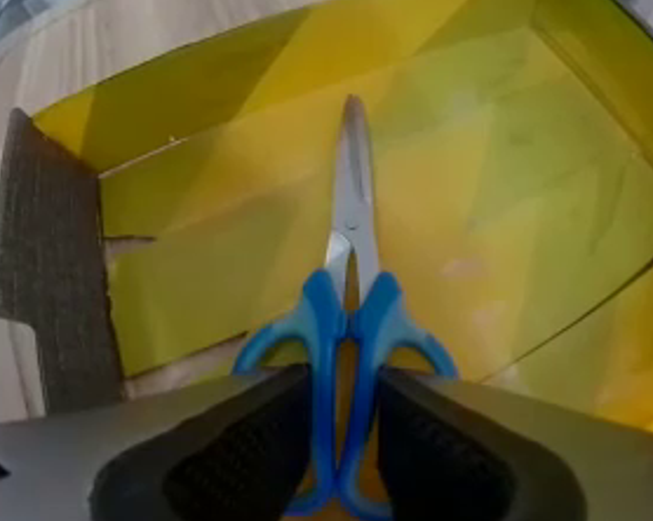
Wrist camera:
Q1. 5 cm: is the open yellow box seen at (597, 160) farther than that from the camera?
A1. Yep.

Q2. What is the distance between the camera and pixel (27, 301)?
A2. 9.4 cm.

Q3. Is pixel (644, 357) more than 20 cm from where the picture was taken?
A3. Nope.

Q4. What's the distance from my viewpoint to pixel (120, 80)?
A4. 11.3 cm.

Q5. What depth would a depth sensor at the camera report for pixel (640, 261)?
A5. 11.6 cm.

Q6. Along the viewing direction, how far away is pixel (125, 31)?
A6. 19.1 cm.

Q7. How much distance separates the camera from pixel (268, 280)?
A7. 13.3 cm.

